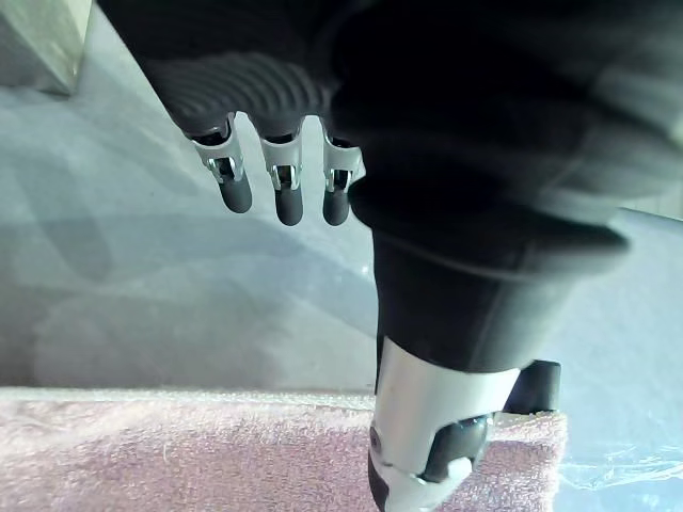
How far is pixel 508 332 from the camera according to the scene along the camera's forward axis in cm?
6.1

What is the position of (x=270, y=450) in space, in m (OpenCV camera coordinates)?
(-0.038, 0.087, 0.153)

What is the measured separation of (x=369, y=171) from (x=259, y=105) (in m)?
0.04

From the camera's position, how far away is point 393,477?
0.09m

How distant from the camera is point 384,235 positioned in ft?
0.20

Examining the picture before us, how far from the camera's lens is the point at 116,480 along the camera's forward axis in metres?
0.14

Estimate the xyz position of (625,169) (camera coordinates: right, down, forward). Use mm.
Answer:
(41, -15, 48)

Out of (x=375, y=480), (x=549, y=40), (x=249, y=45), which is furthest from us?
(x=375, y=480)

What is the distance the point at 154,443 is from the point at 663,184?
7.52 inches

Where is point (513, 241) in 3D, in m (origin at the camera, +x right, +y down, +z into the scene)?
(0.025, -0.004, 0.049)

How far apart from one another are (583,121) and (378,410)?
0.08 metres

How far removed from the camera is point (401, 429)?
0.08 meters

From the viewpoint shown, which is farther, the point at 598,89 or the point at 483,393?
the point at 483,393

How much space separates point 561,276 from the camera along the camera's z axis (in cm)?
5.5

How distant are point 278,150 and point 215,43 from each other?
0.07 metres

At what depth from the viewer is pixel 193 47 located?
0.204ft

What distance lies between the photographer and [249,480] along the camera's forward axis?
152 millimetres

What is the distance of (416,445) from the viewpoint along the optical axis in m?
0.08

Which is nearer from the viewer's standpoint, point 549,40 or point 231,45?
point 549,40

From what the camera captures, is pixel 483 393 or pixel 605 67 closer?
pixel 605 67

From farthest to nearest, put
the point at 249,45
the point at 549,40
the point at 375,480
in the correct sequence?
the point at 375,480 > the point at 249,45 > the point at 549,40

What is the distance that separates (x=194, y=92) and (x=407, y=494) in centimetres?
12.1

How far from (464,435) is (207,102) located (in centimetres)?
10.5
